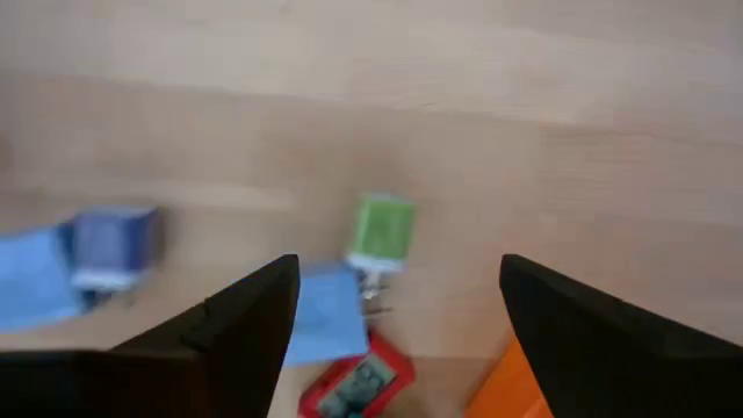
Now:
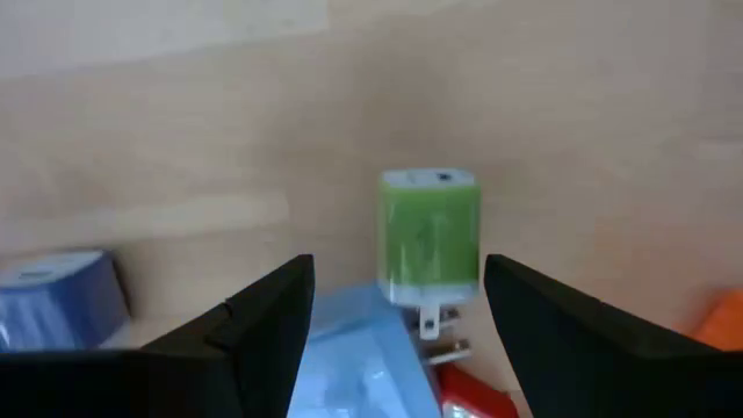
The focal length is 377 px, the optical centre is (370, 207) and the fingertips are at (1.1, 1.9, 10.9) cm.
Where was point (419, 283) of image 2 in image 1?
[372, 255]
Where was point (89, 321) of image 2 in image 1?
[136, 252]
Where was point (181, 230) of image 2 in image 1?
[217, 203]
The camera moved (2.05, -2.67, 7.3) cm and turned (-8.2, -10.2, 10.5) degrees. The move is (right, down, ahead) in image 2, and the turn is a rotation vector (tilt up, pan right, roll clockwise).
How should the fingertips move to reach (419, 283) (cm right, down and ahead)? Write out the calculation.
In image 1: (372, 255)
Lens distortion: small
Corrected for the turn = (372, 255) rotated by (8.2, 10.2, -10.5) degrees = (443, 194)
Parallax in y = 194 - 283 = -89 px
Pixels from centre = 194 - 207 = -13 px
Depth = (focal length × move down - pixels from centre × move ahead) / parallax = (377 × (-2.67) - (-13) × 7.3) / (-89) = (-1006.59 - (-94.9)) / (-89) = -911.69 / (-89) = 10.2 cm
Right of the camera = (x - centre x) × depth / focal length = (419 - 370) × 10.2 / 377 = 1.3 cm
Down from the camera = (y - centre y) × depth / focal length = (283 - 207) × 10.2 / 377 = 2.1 cm
Offset = (right, down, depth) - fingertips = (1.3, 2.1, 10.2) - (1.1, 1.9, 10.9) = (0.2, 0.2, -0.7) cm
Between the fingers? yes
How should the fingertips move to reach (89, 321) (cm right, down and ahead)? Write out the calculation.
In image 1: (136, 252)
Lens distortion: small
Corrected for the turn = (136, 252) rotated by (8.2, 10.2, -10.5) degrees = (229, 229)
Parallax in x = 229 - 89 = 140 px
Pixels from centre = 229 - 370 = -141 px
Depth = (focal length × move right - pixels from centre × move ahead) / parallax = (377 × 2.05 - (-141) × 7.3) / 140 = (772.85 - (-1029.3)) / 140 = 1802.15 / 140 = 12.9 cm
Right of the camera = (x - centre x) × depth / focal length = (89 - 370) × 12.9 / 377 = -9.6 cm
Down from the camera = (y - centre y) × depth / focal length = (321 - 207) × 12.9 / 377 = 3.9 cm
Offset = (right, down, depth) - fingertips = (-9.6, 3.9, 12.9) - (1.1, 1.9, 10.9) = (-10.7, 2.0, 2.0) cm
Between the fingers? no
